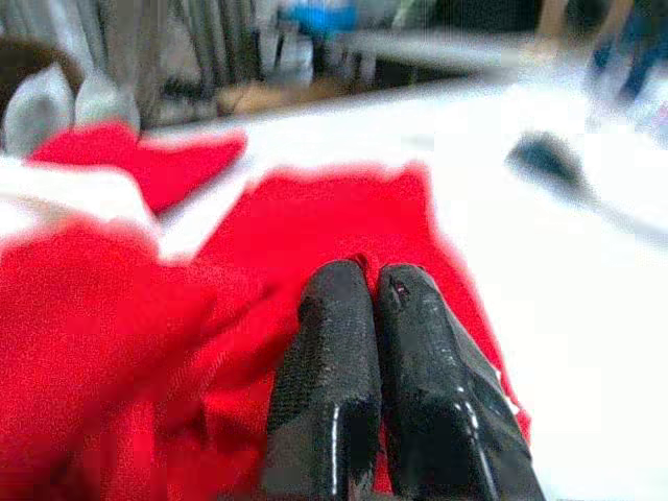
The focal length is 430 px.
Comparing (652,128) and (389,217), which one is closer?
(389,217)

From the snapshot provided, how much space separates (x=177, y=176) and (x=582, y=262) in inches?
11.91

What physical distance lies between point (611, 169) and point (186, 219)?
333mm

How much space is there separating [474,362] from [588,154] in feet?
1.145

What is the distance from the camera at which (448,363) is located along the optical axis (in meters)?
0.060

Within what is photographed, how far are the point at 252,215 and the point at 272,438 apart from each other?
0.254 metres

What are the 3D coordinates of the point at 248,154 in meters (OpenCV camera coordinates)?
(-0.091, -0.098, 0.439)

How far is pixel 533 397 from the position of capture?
18.1 cm

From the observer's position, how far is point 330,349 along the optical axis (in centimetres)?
6.2

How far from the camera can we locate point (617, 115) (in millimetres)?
359

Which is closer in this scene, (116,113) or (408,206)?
(408,206)

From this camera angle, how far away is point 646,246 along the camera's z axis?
0.924ft

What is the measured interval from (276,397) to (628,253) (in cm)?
29.1

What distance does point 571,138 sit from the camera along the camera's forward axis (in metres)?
0.358

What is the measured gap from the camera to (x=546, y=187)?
0.361 m

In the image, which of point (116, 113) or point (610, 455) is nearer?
point (610, 455)

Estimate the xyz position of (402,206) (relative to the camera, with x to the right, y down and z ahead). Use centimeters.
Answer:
(4.4, -3.0, 29.3)

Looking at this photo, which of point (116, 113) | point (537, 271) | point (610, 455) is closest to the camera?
point (610, 455)

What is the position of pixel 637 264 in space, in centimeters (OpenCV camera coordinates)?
(18.7, 0.9, 26.5)

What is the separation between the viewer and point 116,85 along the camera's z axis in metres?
1.105

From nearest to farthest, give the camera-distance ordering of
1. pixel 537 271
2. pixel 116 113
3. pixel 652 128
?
pixel 537 271, pixel 652 128, pixel 116 113

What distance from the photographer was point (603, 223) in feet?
1.012

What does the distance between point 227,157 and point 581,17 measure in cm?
98.3
